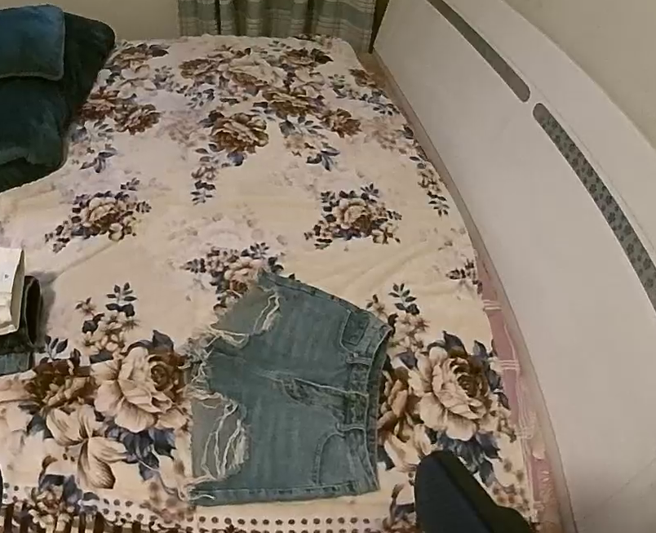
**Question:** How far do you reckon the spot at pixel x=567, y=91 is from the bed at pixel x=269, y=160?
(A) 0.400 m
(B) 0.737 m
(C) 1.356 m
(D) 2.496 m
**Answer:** B

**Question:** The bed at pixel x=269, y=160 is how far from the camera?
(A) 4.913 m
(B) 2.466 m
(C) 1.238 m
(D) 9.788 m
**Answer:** C

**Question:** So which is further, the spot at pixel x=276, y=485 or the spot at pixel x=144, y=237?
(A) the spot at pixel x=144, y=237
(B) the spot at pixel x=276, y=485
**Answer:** A

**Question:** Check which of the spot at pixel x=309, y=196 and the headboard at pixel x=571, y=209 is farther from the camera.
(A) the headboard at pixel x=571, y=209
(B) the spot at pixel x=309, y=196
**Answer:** B

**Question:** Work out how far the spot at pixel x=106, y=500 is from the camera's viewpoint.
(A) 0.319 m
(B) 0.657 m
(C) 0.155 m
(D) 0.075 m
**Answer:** B

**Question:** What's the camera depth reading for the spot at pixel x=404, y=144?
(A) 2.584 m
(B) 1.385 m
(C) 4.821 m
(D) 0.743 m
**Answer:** B

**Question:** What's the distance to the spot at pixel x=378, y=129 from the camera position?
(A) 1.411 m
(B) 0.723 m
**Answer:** A

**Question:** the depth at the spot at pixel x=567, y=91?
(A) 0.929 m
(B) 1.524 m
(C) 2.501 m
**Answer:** A

